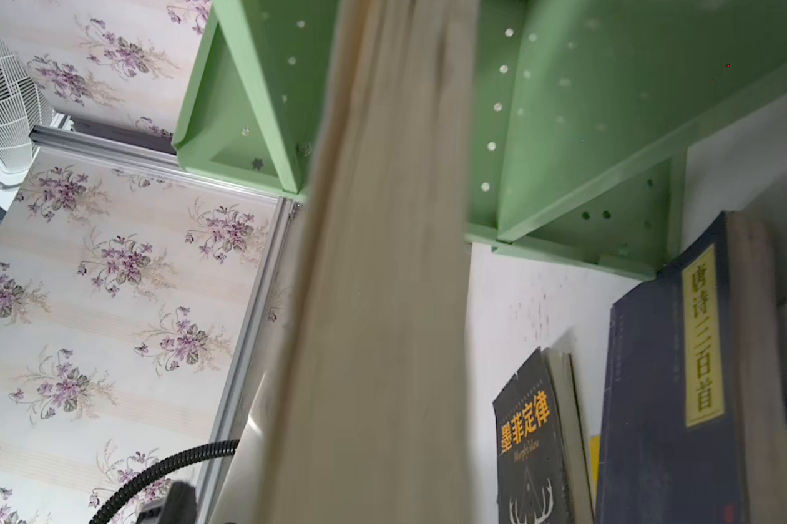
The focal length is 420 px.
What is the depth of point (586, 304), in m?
0.39
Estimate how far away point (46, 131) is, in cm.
89.6
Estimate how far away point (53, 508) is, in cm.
68.4
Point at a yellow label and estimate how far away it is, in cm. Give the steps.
Pixel: (702, 317)
Edge pixels: (701, 255), (705, 421)
Apparent size = sqrt((705 - 701)**2 + (421 - 255)**2) = 166 px
Actual size ~ 8.9 cm
Depth = focal length * actual size / apparent size = 420 * 8.9 / 166 = 22.5 cm
